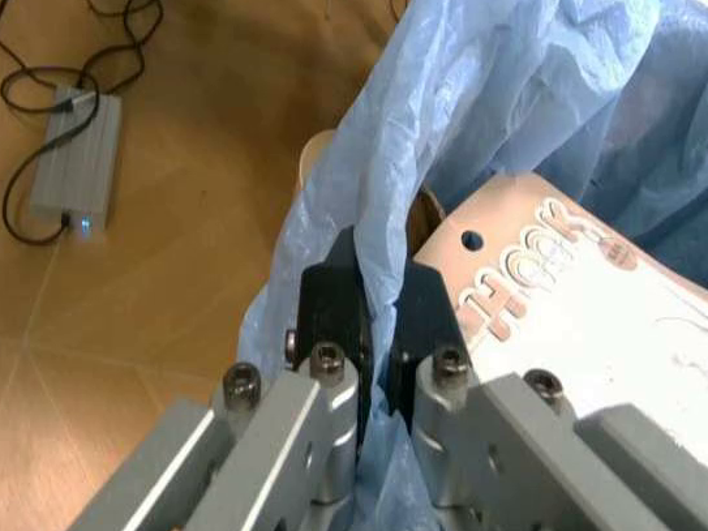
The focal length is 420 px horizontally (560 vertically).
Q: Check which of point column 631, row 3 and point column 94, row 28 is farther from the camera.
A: point column 94, row 28
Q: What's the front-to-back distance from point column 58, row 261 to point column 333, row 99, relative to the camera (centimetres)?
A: 48.9
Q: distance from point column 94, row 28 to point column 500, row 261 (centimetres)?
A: 125.1
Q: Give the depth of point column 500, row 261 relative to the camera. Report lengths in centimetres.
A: 14.3
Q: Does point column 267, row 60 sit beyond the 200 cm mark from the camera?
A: nope
